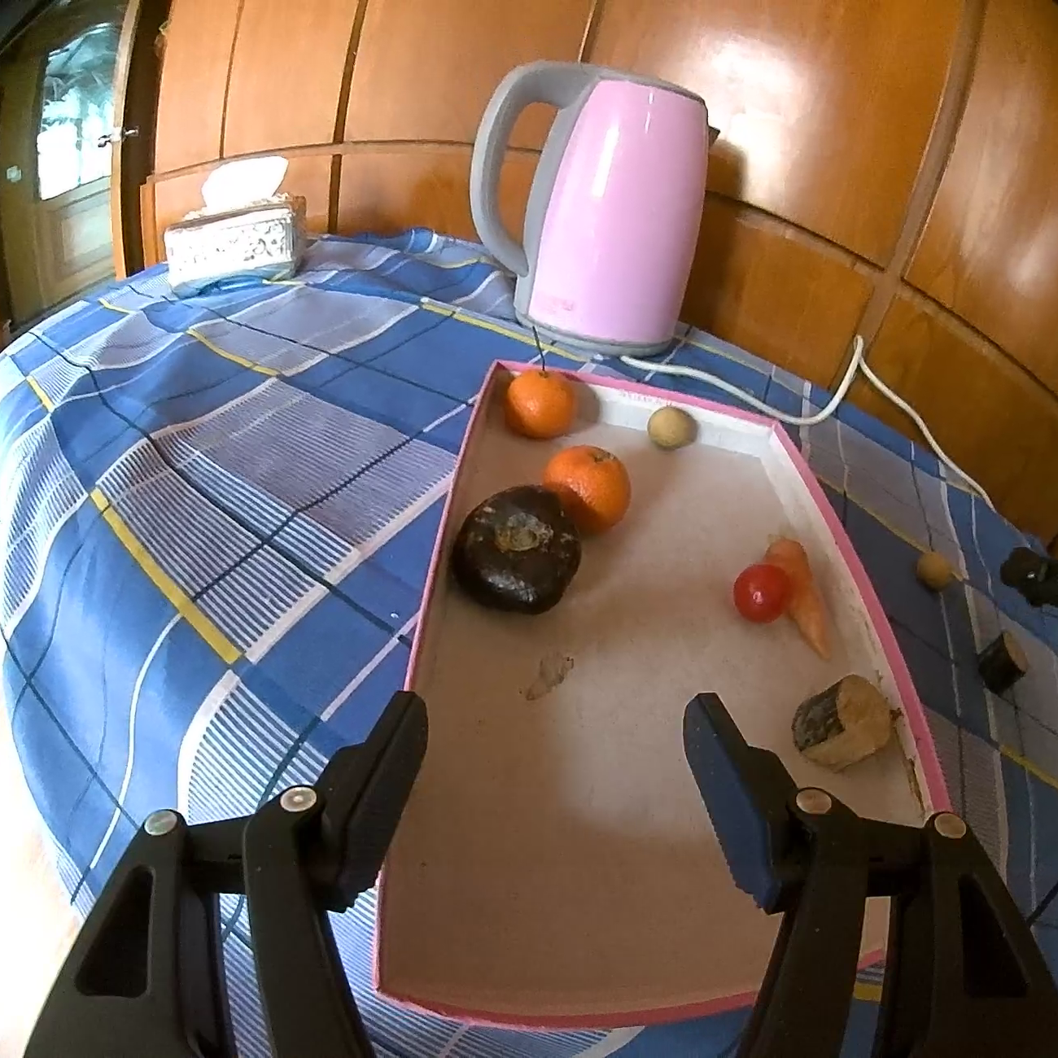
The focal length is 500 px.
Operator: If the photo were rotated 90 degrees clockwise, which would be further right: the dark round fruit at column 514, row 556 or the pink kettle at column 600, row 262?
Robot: the pink kettle
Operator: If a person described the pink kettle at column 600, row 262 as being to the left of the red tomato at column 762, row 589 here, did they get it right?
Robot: yes
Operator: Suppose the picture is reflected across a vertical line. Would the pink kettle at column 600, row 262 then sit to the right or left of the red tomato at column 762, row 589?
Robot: right
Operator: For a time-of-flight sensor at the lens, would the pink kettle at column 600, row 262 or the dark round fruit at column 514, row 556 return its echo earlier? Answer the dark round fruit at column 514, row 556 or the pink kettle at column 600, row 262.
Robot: the dark round fruit
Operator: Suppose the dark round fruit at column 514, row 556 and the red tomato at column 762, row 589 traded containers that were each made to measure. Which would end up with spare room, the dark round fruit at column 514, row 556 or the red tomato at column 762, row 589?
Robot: the red tomato
